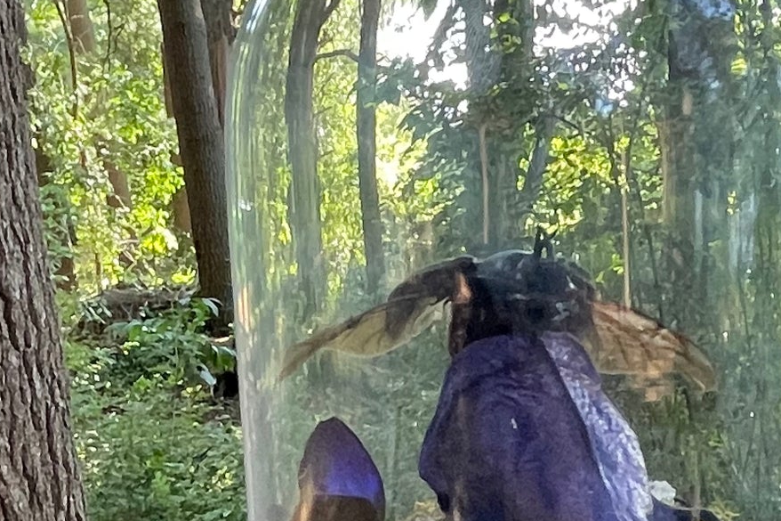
Question: Report the depth value at the beetle at <516, 313>.
Answer: 25.3 cm.

Question: From end to end, how long is the beetle at <516, 313>?
Answer: 6.8 cm.

